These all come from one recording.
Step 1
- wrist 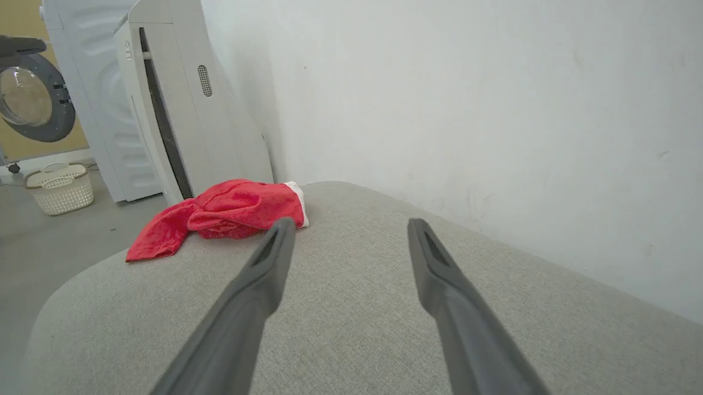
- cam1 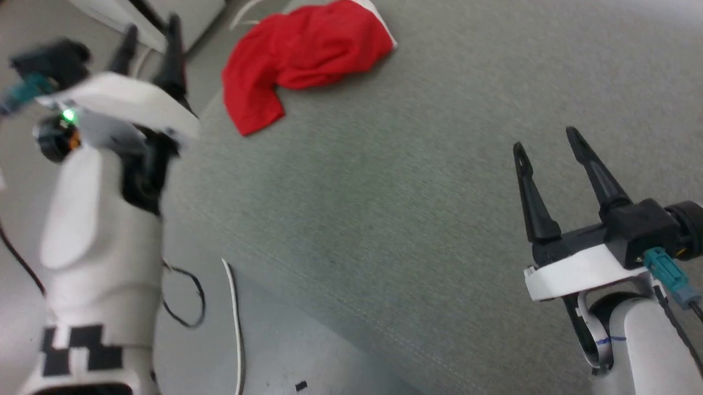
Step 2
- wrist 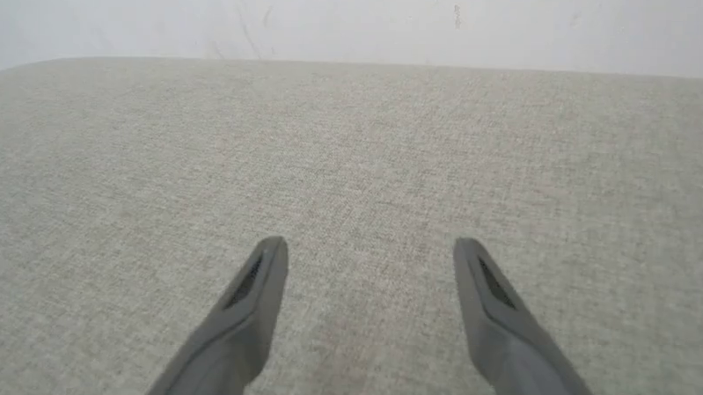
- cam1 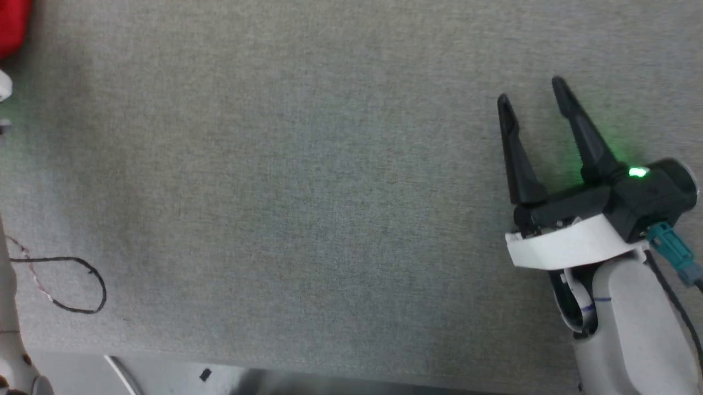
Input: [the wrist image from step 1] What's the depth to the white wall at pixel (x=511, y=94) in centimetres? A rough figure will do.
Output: Roughly 44cm.
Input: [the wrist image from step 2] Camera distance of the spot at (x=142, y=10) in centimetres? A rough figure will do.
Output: Roughly 60cm.
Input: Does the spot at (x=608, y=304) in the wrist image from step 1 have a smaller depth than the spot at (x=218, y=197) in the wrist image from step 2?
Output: No.
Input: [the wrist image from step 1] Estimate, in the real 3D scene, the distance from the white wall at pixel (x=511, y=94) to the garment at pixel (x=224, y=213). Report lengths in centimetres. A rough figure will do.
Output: Roughly 45cm.
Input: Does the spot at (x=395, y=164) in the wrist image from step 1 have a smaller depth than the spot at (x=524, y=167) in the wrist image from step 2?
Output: No.
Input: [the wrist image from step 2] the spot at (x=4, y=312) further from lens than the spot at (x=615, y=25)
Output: No.
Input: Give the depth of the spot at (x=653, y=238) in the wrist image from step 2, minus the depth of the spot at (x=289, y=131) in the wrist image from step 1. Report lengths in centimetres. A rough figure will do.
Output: -87cm.
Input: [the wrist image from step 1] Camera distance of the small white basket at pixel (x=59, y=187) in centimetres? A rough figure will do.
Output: Roughly 125cm.
